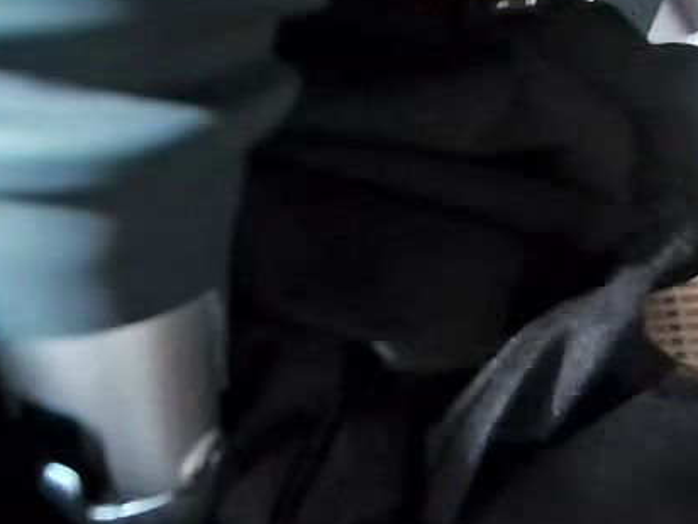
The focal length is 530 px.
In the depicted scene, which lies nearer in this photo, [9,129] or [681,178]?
[9,129]

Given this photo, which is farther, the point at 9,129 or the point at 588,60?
the point at 588,60

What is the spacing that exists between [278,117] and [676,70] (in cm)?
8.6

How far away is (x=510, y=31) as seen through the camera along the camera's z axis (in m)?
0.101

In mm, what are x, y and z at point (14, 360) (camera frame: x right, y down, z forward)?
(-42, 12, 72)

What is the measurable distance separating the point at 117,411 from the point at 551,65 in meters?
0.094

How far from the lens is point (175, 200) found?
0.208ft

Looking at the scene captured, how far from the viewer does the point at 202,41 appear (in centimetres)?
5.4

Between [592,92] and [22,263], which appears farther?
[592,92]

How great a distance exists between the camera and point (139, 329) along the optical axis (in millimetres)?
71

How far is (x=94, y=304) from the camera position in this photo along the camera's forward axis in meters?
0.067

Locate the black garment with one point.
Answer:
(500, 190)

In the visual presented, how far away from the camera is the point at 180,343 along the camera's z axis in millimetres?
76

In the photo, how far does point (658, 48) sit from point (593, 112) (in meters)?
0.023

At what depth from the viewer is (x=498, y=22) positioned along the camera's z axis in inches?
4.00

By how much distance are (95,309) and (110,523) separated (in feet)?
0.126

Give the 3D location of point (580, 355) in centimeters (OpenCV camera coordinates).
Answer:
(4.5, 1.8, 10.3)

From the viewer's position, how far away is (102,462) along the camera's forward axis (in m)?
0.082
